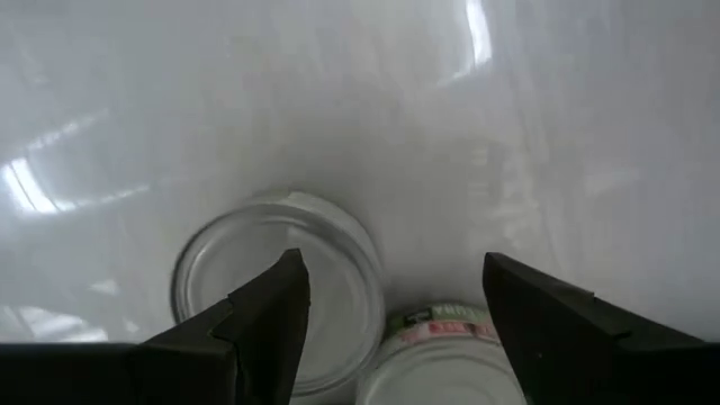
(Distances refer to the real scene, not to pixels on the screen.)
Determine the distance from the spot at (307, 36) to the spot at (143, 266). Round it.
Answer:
~5 inches
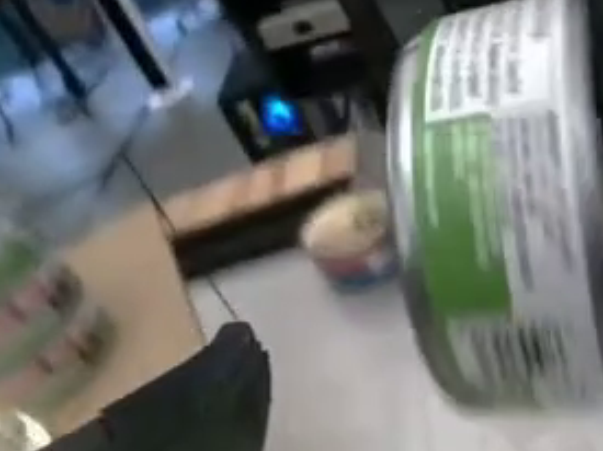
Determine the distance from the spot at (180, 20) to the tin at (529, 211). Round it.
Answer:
~177 inches
